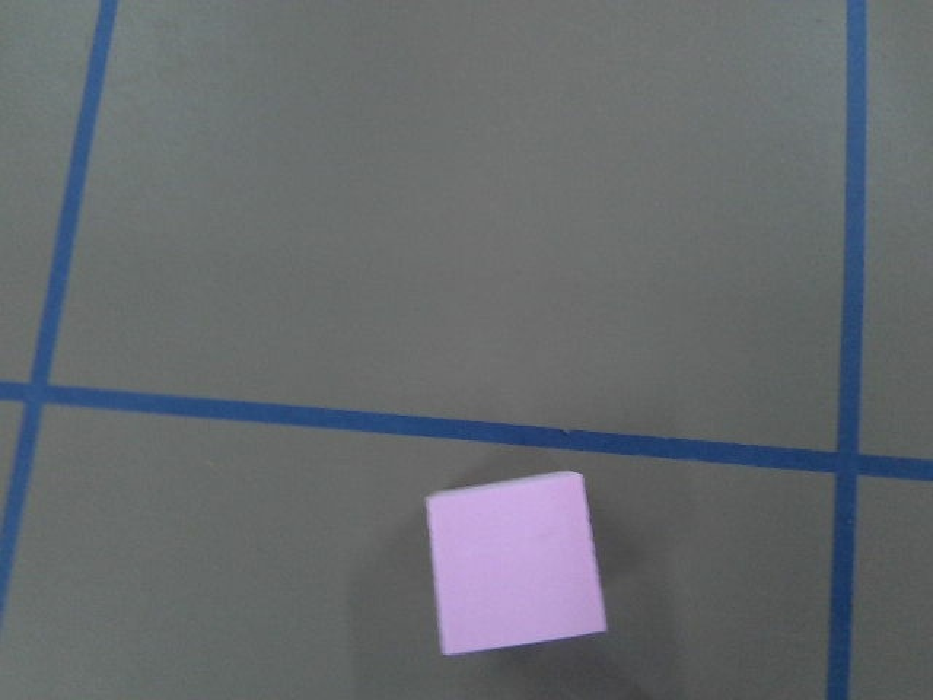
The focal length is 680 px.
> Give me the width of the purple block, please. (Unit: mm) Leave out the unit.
63
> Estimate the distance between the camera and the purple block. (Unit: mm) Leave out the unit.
263
